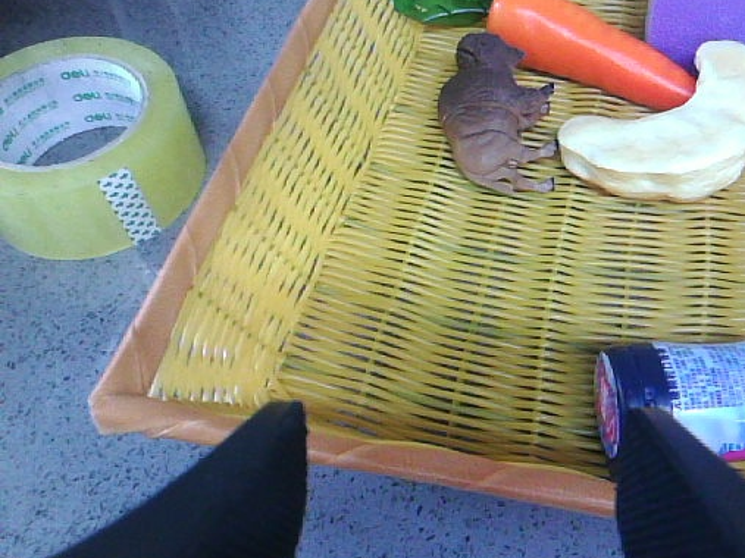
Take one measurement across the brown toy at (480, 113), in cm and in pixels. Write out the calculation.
Physical size: about 5.9 cm
Opposite edges: (438, 115), (547, 110)
Apparent size = sqrt((547 - 438)^2 + (115 - 110)^2) = 109 px
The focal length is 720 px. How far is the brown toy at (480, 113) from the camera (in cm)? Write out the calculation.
Depth = focal length * physical size / apparent size = 720 * 5.9 / 109 = 39.0 cm
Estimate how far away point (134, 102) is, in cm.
38.9
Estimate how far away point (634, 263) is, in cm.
34.2
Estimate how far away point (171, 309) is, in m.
0.25
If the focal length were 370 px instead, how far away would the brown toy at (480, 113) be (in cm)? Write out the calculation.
Depth = focal length * physical size / apparent size = 370 * 5.9 / 109 = 20.0 cm
